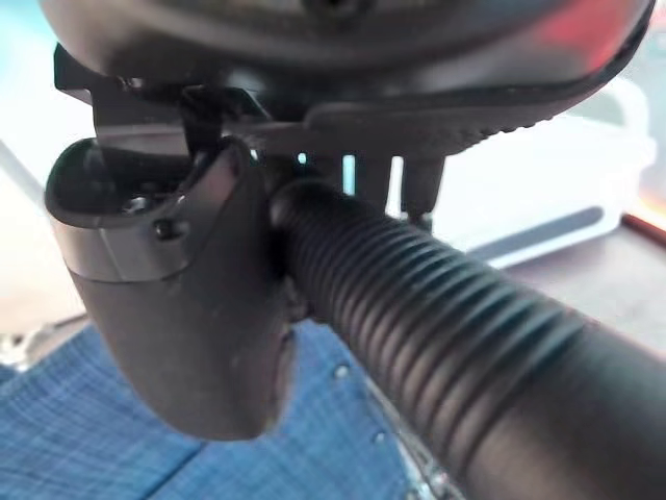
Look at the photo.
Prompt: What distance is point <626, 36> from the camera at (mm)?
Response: Around 49 millimetres.

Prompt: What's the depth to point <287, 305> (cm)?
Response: Around 8.5 centimetres.

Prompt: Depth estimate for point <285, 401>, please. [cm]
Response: Around 9.6 centimetres.

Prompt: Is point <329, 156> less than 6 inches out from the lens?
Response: Yes.

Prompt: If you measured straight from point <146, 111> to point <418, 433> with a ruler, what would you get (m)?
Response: Around 0.073 metres.

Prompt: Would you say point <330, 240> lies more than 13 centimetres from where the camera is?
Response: No.

